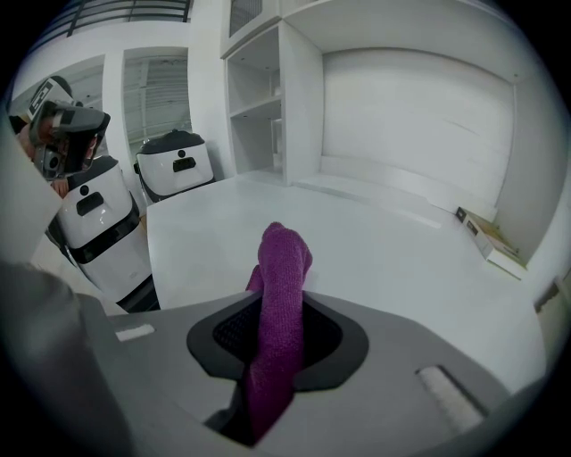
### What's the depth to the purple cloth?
The range from the camera to the purple cloth is 8.8 centimetres.

